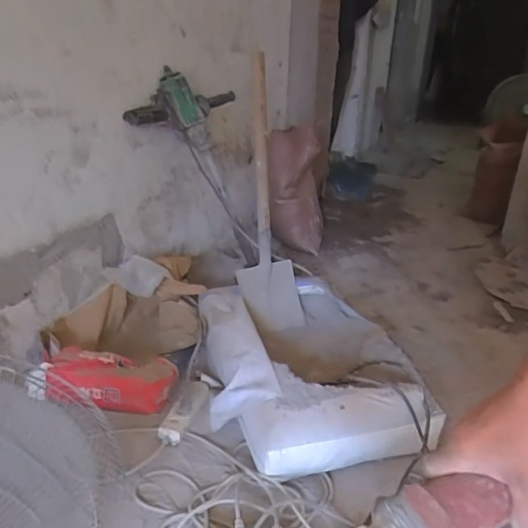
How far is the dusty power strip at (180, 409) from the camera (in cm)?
111.0
